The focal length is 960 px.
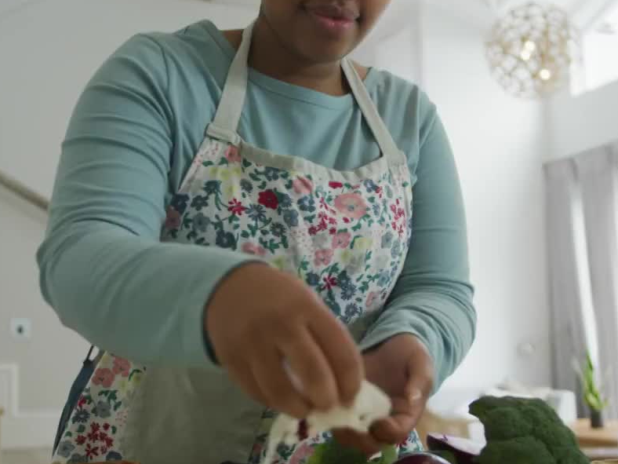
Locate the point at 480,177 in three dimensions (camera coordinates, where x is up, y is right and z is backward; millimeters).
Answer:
(385, 1201, -6690)

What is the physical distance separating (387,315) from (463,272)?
19 cm

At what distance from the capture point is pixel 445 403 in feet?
20.8

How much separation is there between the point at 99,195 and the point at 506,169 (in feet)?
20.0

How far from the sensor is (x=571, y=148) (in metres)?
6.59

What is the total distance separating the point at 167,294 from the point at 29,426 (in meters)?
4.74

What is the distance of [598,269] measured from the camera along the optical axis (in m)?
6.17

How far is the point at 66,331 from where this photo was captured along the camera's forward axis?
538 cm

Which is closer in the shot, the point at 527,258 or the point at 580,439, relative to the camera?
the point at 580,439

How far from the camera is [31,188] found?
18.0 ft

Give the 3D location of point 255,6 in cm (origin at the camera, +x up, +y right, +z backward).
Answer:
(144, -34, -612)

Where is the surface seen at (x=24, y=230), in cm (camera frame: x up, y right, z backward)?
(1, -159, -539)

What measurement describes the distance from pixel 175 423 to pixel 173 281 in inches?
18.5

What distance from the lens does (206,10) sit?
607 centimetres

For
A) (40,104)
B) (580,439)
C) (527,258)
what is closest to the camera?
(580,439)

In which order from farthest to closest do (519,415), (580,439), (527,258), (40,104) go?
(527,258), (40,104), (580,439), (519,415)

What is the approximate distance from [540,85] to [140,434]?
187 inches

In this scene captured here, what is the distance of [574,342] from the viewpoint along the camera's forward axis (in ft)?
20.8

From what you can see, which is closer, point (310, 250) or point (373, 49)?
point (310, 250)

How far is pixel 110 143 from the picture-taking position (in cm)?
95

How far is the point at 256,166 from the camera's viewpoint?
1.13 metres

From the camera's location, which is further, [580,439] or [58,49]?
[58,49]

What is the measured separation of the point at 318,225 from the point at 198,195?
0.15 metres
